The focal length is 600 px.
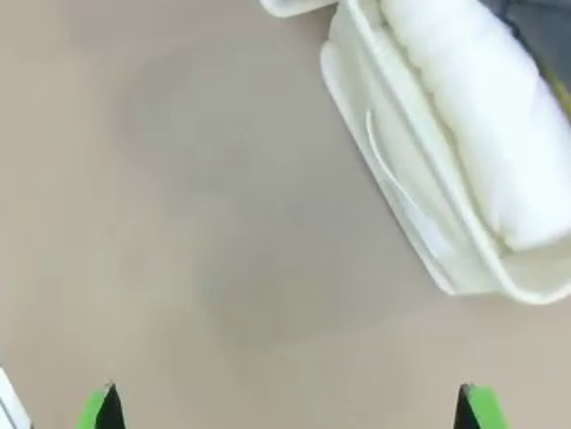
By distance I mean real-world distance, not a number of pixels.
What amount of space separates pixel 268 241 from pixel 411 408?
170 millimetres

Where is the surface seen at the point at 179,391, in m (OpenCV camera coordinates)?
(-0.080, 0.134, 0.439)

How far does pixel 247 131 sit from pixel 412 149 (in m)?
0.16

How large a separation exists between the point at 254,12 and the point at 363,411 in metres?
0.32

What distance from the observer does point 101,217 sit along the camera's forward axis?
443 millimetres

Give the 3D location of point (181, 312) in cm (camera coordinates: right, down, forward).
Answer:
(-7.8, 7.3, 44.1)

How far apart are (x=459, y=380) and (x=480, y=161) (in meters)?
0.17

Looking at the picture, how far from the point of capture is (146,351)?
439 millimetres

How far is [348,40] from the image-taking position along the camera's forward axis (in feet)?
1.16

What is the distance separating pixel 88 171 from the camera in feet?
1.46

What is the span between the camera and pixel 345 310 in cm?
44.5

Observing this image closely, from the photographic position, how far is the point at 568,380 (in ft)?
1.48

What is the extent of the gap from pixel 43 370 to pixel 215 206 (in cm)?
18.8

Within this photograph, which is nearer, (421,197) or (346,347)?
(421,197)

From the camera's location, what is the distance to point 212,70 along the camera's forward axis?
1.475ft

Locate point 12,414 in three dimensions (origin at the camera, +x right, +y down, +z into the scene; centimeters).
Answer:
(-29.4, 21.3, 57.7)

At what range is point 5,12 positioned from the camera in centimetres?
44.7

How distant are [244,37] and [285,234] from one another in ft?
0.51

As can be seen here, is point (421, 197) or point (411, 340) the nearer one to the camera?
point (421, 197)

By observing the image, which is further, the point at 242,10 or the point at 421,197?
the point at 242,10

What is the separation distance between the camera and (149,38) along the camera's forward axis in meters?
0.45
